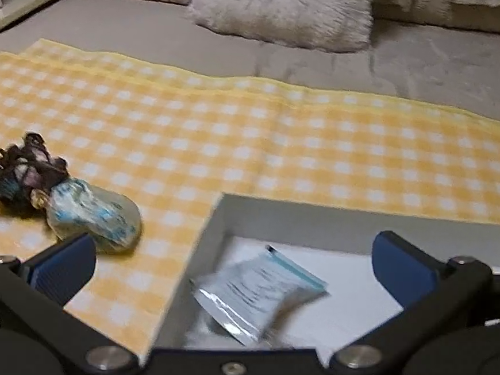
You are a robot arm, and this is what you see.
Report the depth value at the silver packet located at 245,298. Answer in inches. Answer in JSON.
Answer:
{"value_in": 12.0}
